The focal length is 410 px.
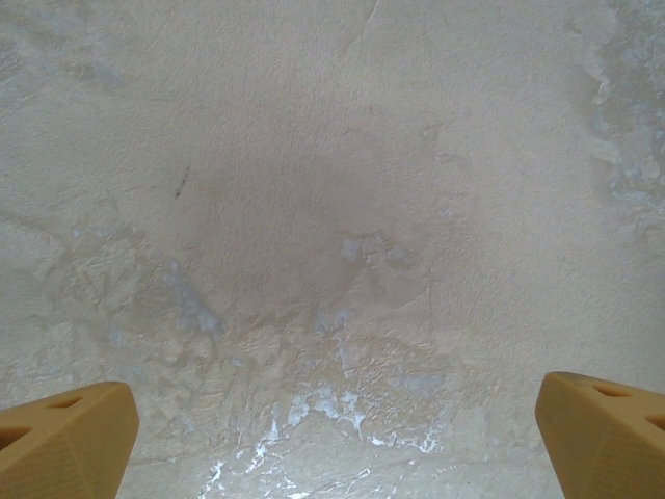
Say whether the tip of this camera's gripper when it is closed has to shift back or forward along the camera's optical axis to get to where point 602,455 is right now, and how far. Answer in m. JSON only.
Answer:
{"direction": "back", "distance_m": 0.021}

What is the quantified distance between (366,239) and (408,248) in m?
0.019

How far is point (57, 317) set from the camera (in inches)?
5.92

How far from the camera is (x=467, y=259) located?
0.572ft

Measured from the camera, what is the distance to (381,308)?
0.549 feet

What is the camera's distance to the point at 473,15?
0.186m

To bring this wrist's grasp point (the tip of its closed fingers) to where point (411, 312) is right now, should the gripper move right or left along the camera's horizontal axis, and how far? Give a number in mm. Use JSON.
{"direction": "right", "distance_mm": 34}

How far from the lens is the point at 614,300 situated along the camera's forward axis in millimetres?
182

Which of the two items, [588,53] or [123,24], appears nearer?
[123,24]

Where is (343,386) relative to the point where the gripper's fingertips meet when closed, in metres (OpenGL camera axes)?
(0.005, -0.022, -0.069)

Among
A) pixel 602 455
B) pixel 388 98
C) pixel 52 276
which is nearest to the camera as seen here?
pixel 602 455

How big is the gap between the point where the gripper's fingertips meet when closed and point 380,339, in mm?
75

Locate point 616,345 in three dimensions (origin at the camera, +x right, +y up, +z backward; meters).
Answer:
(0.130, -0.044, -0.180)

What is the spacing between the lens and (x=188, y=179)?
161mm

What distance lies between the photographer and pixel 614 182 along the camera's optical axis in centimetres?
18.8

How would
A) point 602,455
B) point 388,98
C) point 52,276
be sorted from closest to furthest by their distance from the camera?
point 602,455, point 52,276, point 388,98

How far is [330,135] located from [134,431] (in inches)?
5.02

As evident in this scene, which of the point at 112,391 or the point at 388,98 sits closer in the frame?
the point at 112,391

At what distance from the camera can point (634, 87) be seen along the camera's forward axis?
19.4 centimetres

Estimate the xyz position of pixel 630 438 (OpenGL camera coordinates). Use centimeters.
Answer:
(5.0, -3.1, -6.6)

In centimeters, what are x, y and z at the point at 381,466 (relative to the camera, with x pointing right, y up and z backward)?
(2.1, -8.8, -16.1)

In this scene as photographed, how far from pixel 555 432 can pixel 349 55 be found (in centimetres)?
15.7

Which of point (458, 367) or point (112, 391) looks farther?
point (458, 367)

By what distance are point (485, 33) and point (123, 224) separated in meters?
0.179

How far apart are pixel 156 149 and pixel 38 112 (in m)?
0.046

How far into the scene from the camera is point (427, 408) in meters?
0.166

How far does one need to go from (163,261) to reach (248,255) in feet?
0.108
